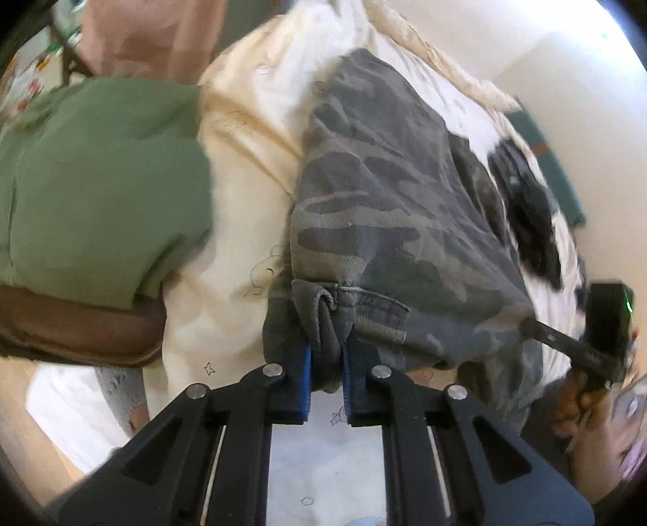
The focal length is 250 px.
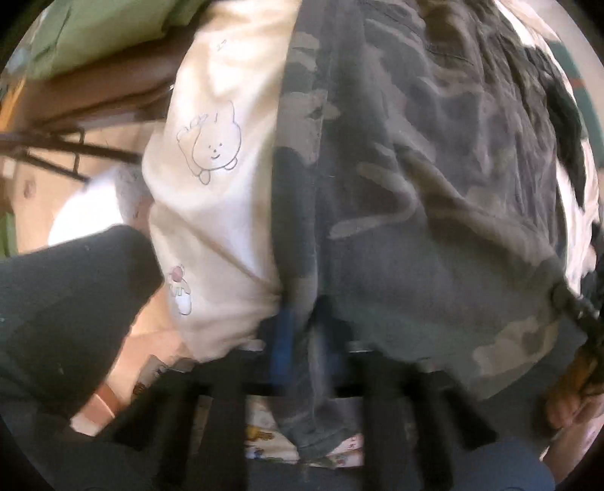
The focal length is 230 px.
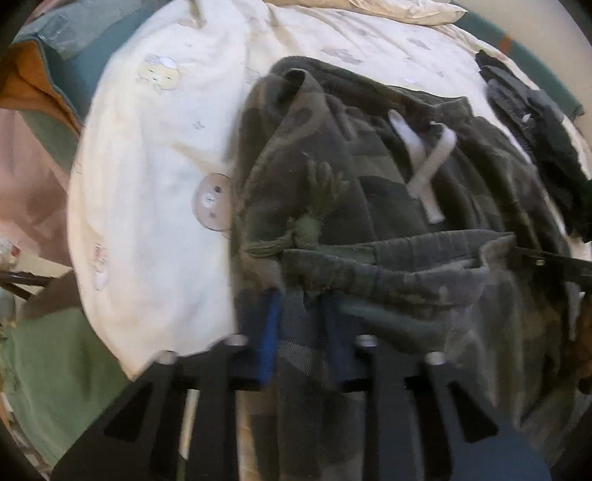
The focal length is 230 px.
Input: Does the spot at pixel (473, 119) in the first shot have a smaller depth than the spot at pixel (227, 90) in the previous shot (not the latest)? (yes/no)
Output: No.
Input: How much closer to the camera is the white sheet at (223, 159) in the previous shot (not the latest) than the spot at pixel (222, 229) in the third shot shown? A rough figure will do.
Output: 5 centimetres.
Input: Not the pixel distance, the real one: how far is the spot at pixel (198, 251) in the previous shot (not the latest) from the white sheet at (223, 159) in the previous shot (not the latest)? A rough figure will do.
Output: ~5 centimetres.
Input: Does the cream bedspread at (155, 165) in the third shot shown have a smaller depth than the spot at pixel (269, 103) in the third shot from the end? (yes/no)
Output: Yes.
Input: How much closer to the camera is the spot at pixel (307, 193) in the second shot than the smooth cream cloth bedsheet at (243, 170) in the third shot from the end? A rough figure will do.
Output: 9 centimetres.
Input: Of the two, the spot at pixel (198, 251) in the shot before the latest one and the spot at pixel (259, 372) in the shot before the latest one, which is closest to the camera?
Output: The spot at pixel (259, 372) in the shot before the latest one.
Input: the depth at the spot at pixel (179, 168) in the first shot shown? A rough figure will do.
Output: ~18 centimetres.
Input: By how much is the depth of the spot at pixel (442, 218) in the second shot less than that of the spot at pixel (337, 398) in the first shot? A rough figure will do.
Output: 4 centimetres.
